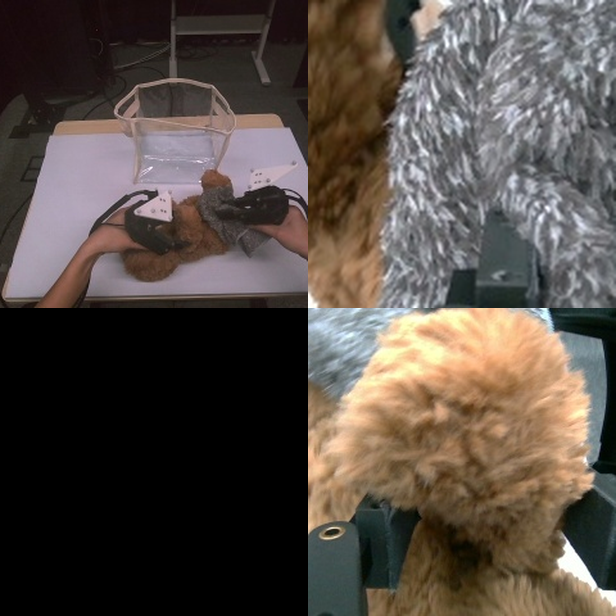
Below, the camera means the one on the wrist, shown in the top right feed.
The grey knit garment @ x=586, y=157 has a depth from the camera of 9 centimeters.
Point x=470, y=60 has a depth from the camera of 11 centimeters.
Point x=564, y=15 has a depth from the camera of 10 centimeters.
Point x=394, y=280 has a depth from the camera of 10 centimeters.
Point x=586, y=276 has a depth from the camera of 8 centimeters.
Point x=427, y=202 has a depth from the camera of 10 centimeters.
